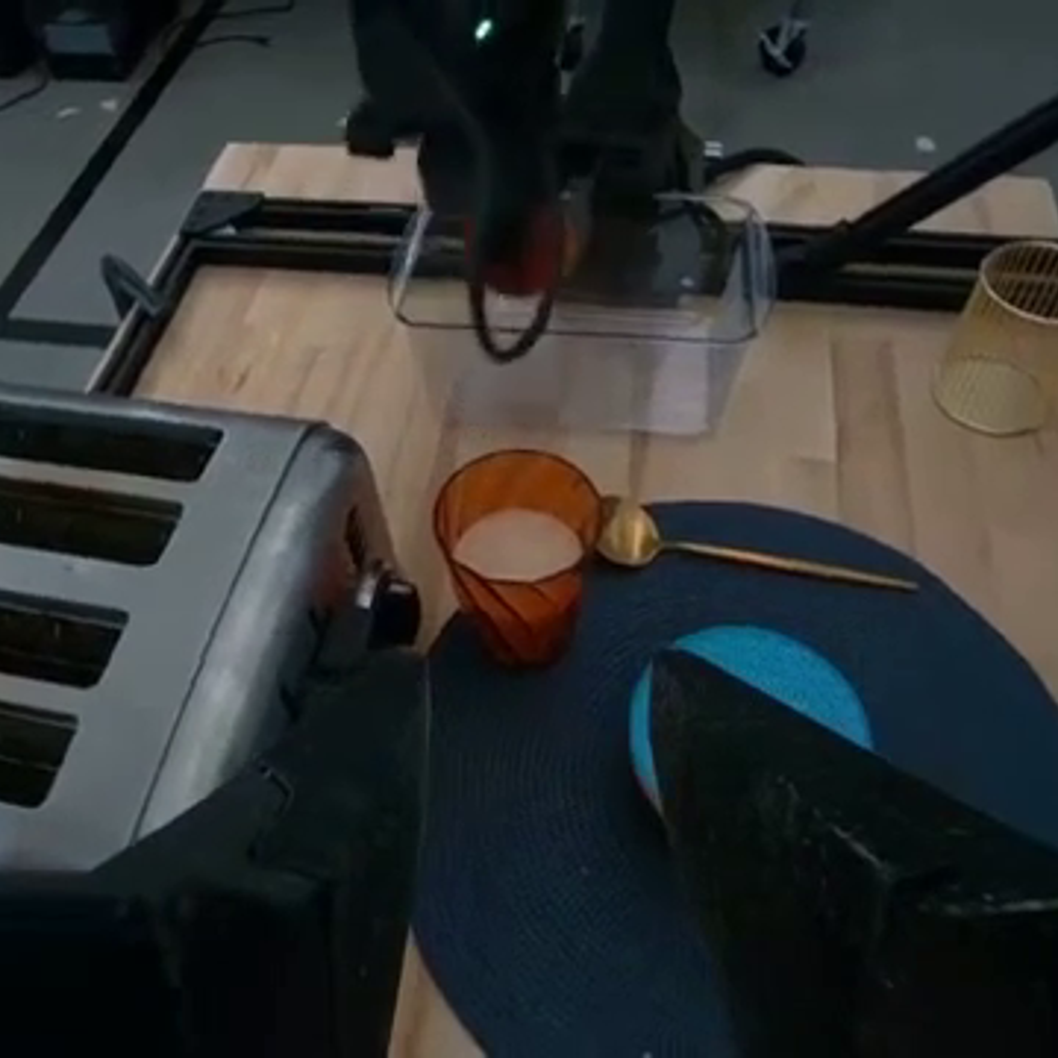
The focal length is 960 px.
Tell me the actual length of the copper cup at [518, 603].
Answer:
12.3 centimeters
To pick up the copper cup at [518, 603], how wide is it across?
Answer:
7.5 centimeters
What's the distance to the gold spoon from the camera position?
Answer:
60.9 centimeters
